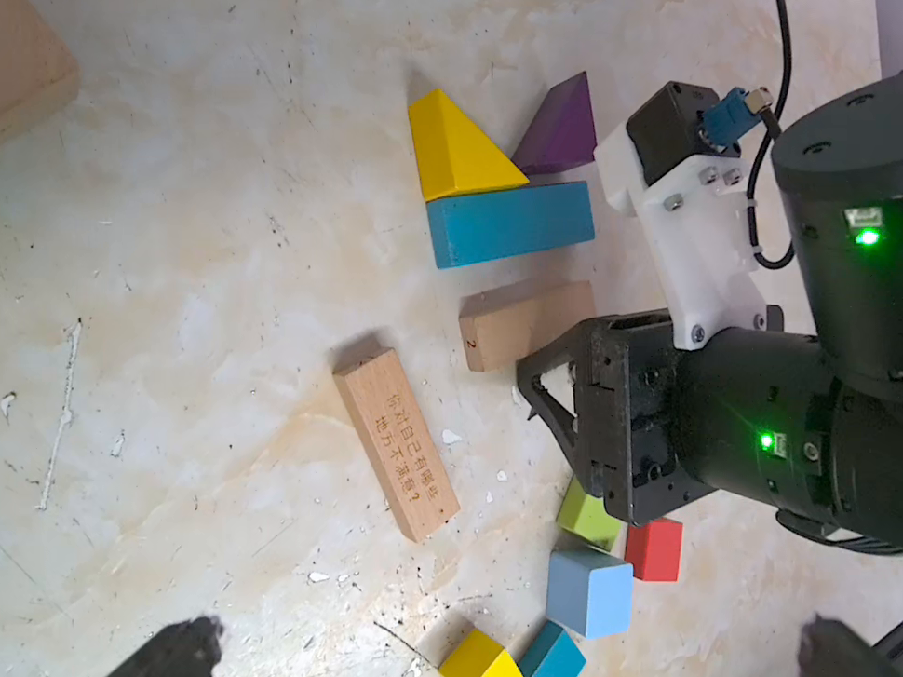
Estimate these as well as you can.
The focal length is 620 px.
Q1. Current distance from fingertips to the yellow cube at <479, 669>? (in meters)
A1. roughly 0.203 meters

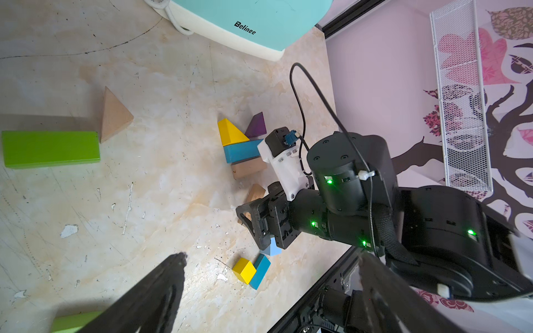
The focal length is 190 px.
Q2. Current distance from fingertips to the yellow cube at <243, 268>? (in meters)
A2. roughly 0.245 meters

